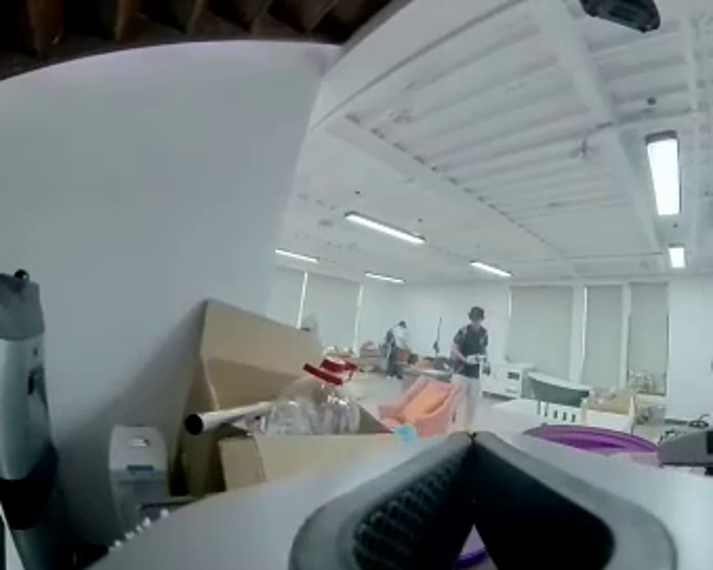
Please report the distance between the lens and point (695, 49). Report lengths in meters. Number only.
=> 0.73
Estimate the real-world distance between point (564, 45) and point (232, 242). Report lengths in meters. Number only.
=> 1.66
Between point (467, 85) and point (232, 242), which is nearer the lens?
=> point (232, 242)
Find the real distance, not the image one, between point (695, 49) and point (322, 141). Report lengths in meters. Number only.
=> 2.71
